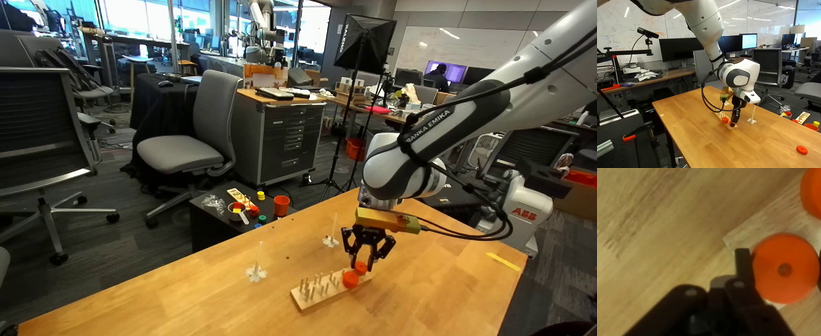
Q1. Tell me how far into the scene the orange disc at pixel (785, 283) sits, measured from the camera. No need to be exact.
A1. 158 millimetres or so.

Q2. Tell me how far into the scene point (645, 308) sits, measured from the camera. No need to be exact.
A2. 202 millimetres or so.

Q3. Tell me how far into the scene point (646, 222) sits, measured from the camera. No need to be exact.
A3. 193 millimetres or so.

Q4. Tell me how far into the scene point (774, 260) sits, measured from the camera. No need to be exact.
A4. 158 millimetres or so.

Q5. Tell me how far into the scene point (726, 293) sits, measured from the camera. No need to be exact.
A5. 122 millimetres or so.

Q6. Tell me how far into the scene point (809, 331) sits, measured from the camera. No need to be exact.
A6. 199 millimetres or so.

Q7. How far into the scene is point (687, 196), counting from the camera? No need to be exact.
A7. It's 190 millimetres away.

Q8. what's the real distance the orange disc at pixel (785, 283) to point (726, 293)
No need to be exact.
A8. Close to 48 millimetres.

